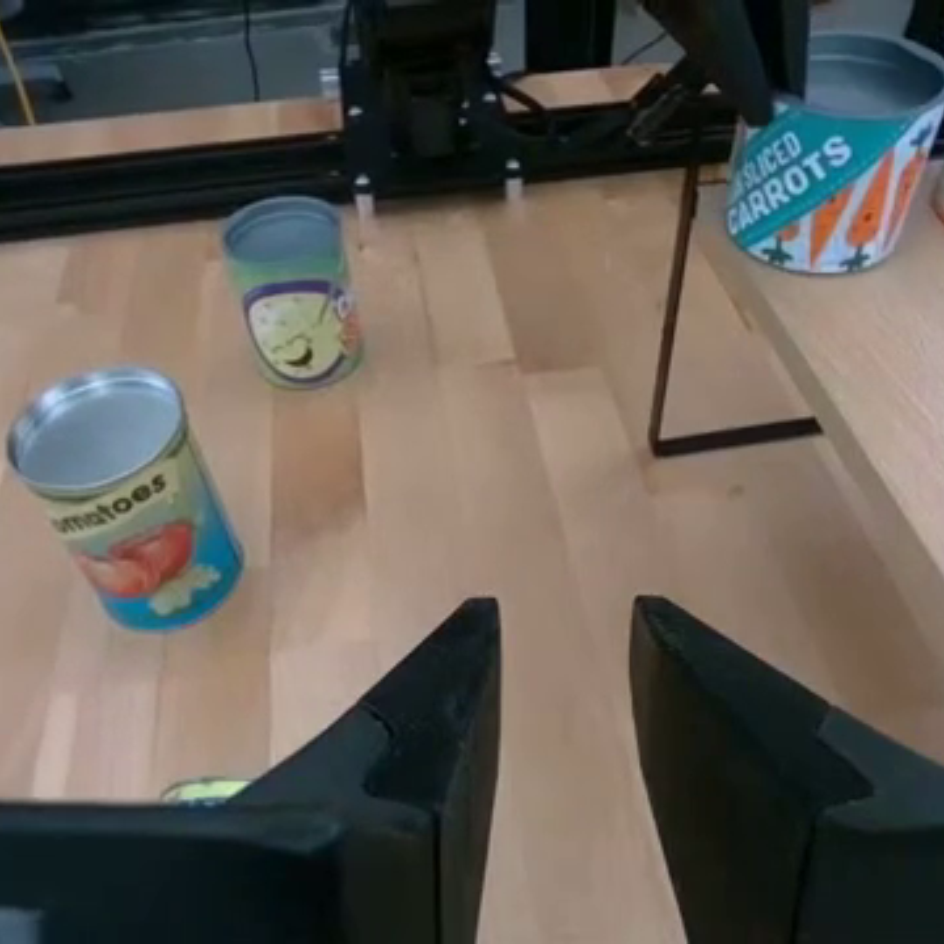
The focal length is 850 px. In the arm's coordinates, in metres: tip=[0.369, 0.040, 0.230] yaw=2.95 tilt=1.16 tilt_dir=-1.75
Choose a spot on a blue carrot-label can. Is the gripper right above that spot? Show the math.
Blue carrot-label can: pixel (829, 182)
Spot straight below the gripper: below the image
Error right in the image ~ 0.103 m
Error up in the image ~ 0.202 m
Image right, in the arm's axes = (cos(yaw), sin(yaw)) = (cos(2.95), sin(2.95)) = (-0.982, 0.190)
Image up, in the arm's axes = (-sin(yaw), cos(yaw)) = (-0.190, -0.982)
Move = error right * image right + error up * image up = 0.103 * (-0.982, 0.190) + 0.202 * (-0.190, -0.982) = (-0.140, -0.179) m
New position = tip + move = (0.369, 0.040) + (-0.140, -0.179) = (0.229, -0.139) m
Length of the move = sqrt((-0.140)**2 + (-0.179)**2) = 0.227 m
Lined up (within 0.02 m)? 0.227 >= 0.02, so no
